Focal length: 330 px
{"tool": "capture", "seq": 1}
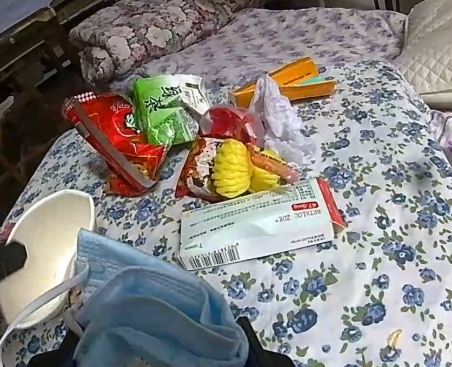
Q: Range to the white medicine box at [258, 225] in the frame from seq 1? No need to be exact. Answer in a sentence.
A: The camera is 21 cm from the white medicine box at [258, 225] in the frame from seq 1.
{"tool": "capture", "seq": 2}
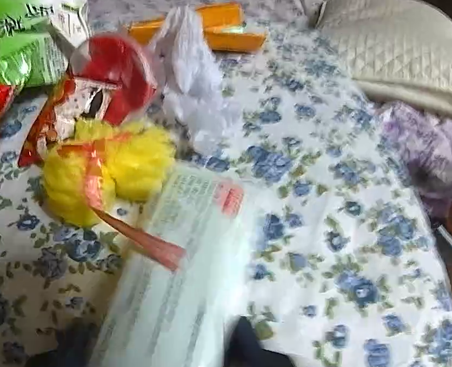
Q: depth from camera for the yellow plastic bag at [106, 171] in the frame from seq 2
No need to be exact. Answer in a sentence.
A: The yellow plastic bag at [106, 171] in the frame from seq 2 sits about 13 cm away.
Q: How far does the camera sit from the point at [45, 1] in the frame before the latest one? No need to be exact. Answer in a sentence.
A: It's 255 cm away.
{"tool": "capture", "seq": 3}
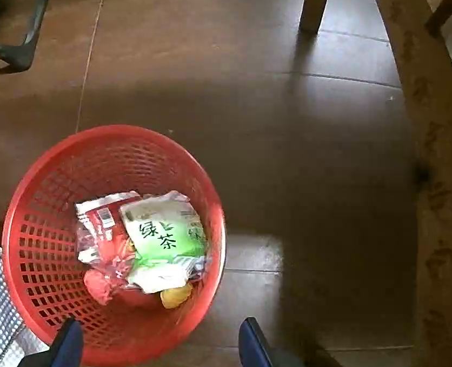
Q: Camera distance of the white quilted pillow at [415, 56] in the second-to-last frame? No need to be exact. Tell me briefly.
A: Maybe 40 cm.
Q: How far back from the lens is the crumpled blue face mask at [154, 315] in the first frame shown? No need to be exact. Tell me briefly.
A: Approximately 9 cm.
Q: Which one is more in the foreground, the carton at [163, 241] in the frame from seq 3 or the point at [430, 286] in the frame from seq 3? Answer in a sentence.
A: I'd say the point at [430, 286] in the frame from seq 3.
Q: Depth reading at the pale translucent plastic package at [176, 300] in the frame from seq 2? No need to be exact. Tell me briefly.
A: About 10 cm from the camera.
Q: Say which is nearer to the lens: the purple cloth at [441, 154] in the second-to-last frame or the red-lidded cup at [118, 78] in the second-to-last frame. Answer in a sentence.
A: The red-lidded cup is closest.
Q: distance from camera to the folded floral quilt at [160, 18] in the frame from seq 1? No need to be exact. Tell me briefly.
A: Estimated at 120 cm.
